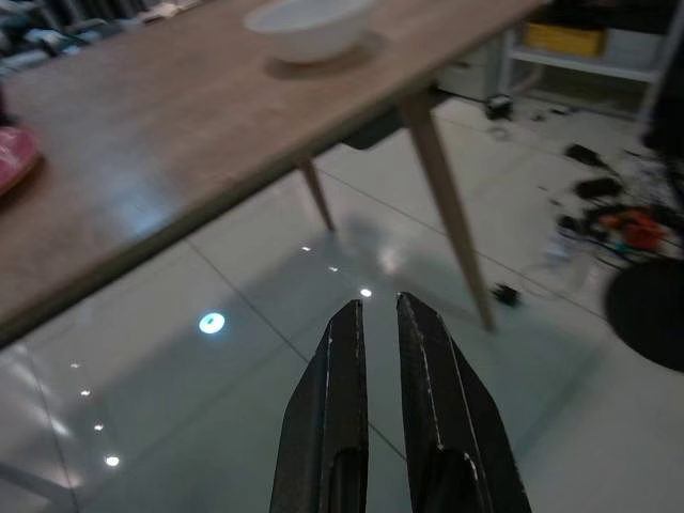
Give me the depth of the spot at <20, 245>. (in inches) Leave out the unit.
14.0
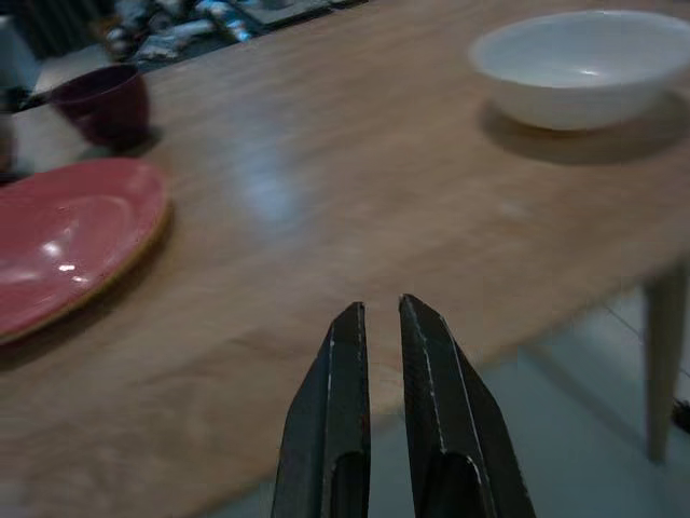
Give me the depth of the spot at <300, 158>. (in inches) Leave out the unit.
14.9
